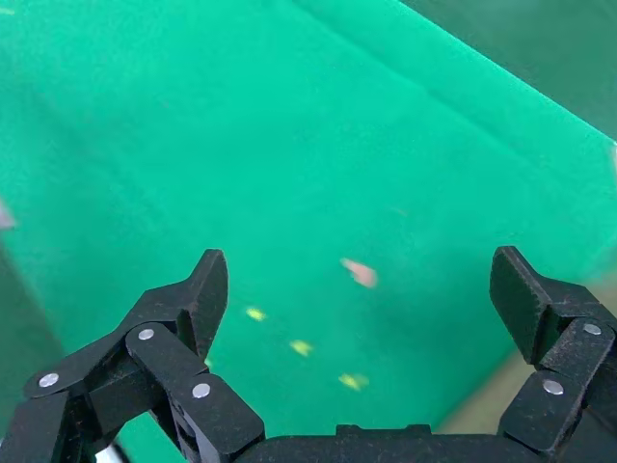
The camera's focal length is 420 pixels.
Could you work out the distance between the surface at (403, 187) and the surface at (105, 223)?

about 36.9 centimetres

Could you work out the distance between the surface at (321, 151) and the surface at (329, 49)?

about 13.0 centimetres

Could you work out the distance between the surface at (119, 382) and the surface at (104, 224)?

about 49.4 centimetres

What depth does the camera see the surface at (403, 187) at?

about 44.4 centimetres

